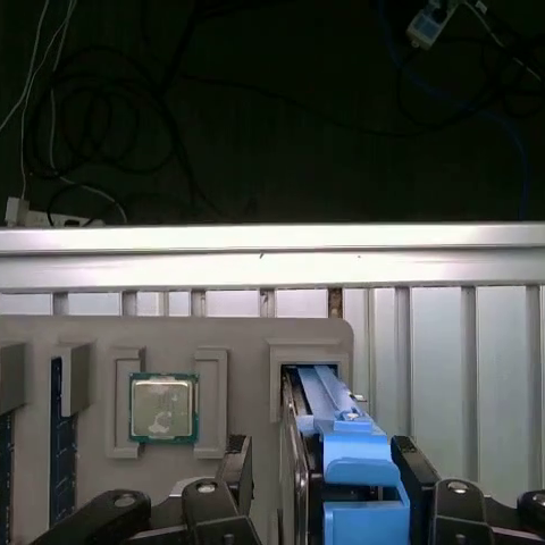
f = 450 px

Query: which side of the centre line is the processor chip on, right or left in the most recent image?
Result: left
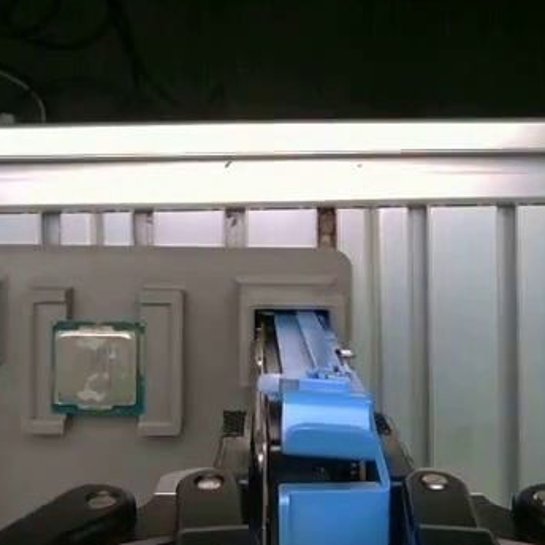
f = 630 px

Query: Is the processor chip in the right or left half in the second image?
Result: left
